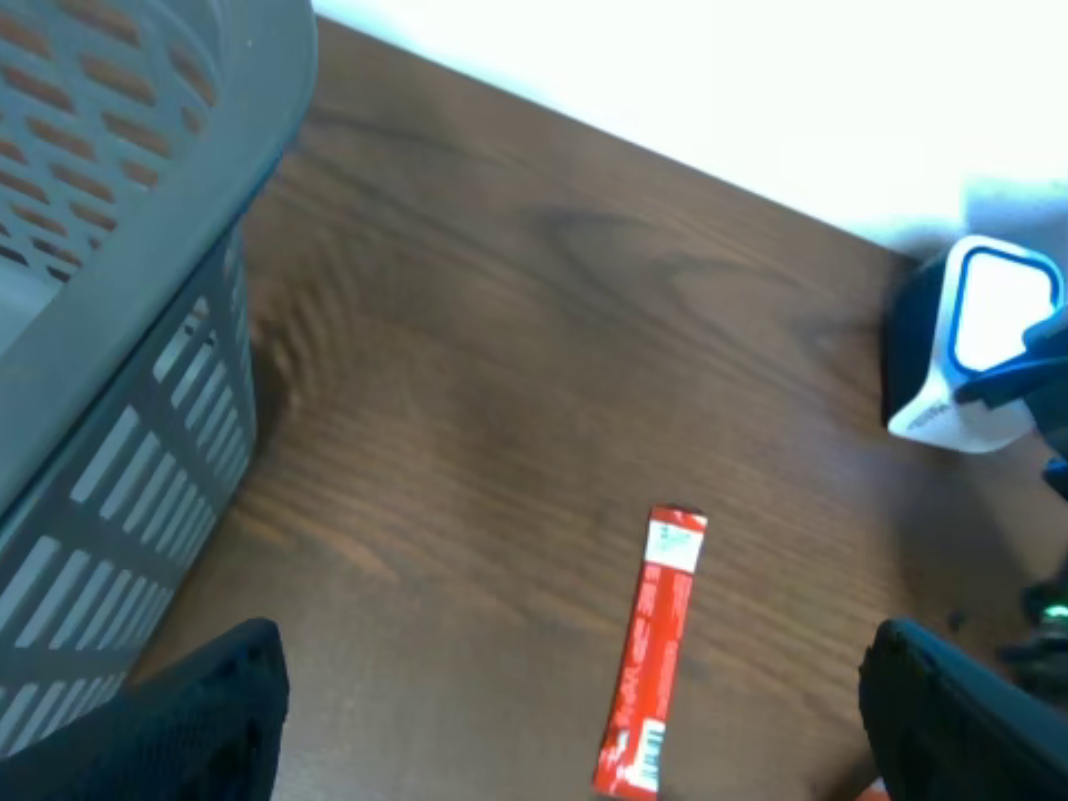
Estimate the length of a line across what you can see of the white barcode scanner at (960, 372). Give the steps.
Actual span ≈ 13.8 cm
Endpoints: (944, 445), (990, 239)
Apparent span = √((990 − 944)² + (445 − 239)²) = 211 px
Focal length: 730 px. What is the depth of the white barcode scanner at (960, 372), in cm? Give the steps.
Distance from the camera = focal length × actual span / apparent span = 730 × 13.8 / 211 = 47.7 cm
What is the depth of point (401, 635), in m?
0.380
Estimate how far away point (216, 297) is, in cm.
23.2
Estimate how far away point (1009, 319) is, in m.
0.459
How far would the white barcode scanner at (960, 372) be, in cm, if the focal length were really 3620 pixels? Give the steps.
Distance from the camera = focal length × actual span / apparent span = 3620 × 13.8 / 211 = 236.8 cm
